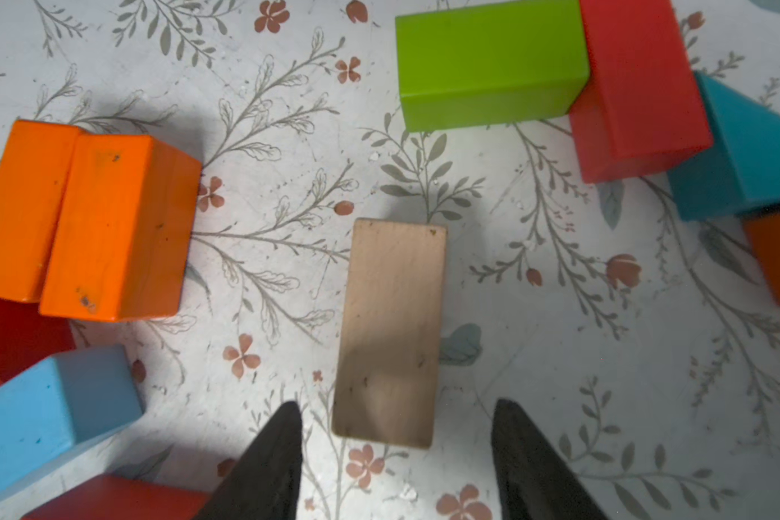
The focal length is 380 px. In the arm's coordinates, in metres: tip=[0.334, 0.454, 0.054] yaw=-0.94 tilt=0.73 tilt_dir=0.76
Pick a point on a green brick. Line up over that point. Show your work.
Green brick: at (491, 61)
Spot straight below the gripper: (409, 414)
Gap right in the image ~ 0.027 m
Gap up in the image ~ 0.099 m
Image right, in the arm's axes = (cos(yaw), sin(yaw)) = (cos(-0.94), sin(-0.94)) = (0.590, -0.808)
Image up, in the arm's axes = (-sin(yaw), cos(yaw)) = (0.808, 0.590)
Move = gap right * image right + gap up * image up = 0.027 * (0.590, -0.808) + 0.099 * (0.808, 0.590) = (0.096, 0.037) m
Target = tip + move = (0.334, 0.454) + (0.096, 0.037) = (0.430, 0.491) m
Distance to move = sqrt(0.096**2 + 0.037**2) = 0.103 m
Already lined up (within 0.02 m)? 0.103 >= 0.02, so no
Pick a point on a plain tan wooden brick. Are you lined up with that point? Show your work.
Plain tan wooden brick: at (391, 328)
Spot straight below the gripper: (409, 414)
Gap right in the image ~ -0.005 m
Gap up in the image ~ 0.021 m
Image right, in the arm's axes = (cos(yaw), sin(yaw)) = (cos(-0.94), sin(-0.94)) = (0.590, -0.808)
Image up, in the arm's axes = (-sin(yaw), cos(yaw)) = (0.808, 0.590)
Move = gap right * image right + gap up * image up = -0.005 * (0.590, -0.808) + 0.021 * (0.808, 0.590) = (0.014, 0.016) m
Target = tip + move = (0.334, 0.454) + (0.014, 0.016) = (0.348, 0.470) m
Distance to move = sqrt(0.014**2 + 0.016**2) = 0.021 m
Lined up (within 0.02 m)? 0.021 >= 0.02, so no
